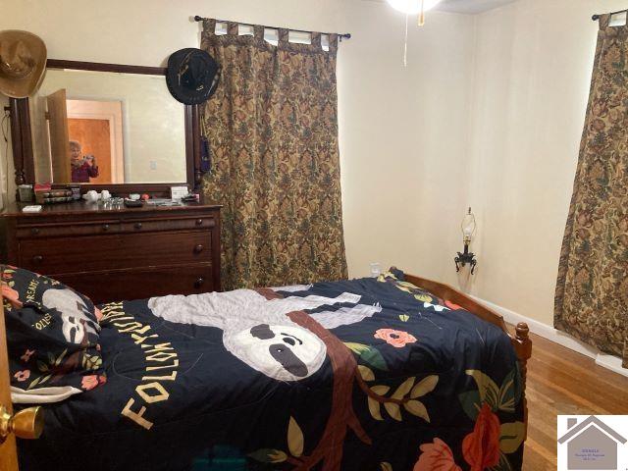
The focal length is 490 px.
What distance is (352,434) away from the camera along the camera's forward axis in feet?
5.44

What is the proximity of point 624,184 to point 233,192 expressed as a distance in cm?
255

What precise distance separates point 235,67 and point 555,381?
2917mm

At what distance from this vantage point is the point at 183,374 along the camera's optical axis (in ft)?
5.11

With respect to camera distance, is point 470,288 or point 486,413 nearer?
point 486,413

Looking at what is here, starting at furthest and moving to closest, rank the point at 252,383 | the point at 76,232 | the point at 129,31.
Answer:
1. the point at 129,31
2. the point at 76,232
3. the point at 252,383

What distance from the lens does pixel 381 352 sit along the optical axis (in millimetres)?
1740

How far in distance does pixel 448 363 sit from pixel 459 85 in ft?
10.3

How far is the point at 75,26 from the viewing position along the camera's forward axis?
3172 mm

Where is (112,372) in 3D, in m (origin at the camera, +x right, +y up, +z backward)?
(-0.64, -0.44, -1.56)

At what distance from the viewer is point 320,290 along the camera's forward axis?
97.0 inches

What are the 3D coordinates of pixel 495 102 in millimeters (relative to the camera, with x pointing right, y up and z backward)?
(1486, 1091, -4027)

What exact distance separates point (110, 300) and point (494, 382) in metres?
2.16

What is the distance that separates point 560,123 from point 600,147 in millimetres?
436

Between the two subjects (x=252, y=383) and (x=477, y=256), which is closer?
(x=252, y=383)

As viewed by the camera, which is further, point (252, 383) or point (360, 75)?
point (360, 75)

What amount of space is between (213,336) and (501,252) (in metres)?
2.89

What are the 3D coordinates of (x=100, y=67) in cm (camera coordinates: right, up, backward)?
(-140, 111, -323)

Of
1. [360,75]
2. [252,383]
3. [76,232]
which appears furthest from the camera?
[360,75]

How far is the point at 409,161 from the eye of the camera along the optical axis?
4.25 metres

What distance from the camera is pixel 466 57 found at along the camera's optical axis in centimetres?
423

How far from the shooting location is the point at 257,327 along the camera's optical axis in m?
1.92

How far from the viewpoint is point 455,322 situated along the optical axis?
1988mm
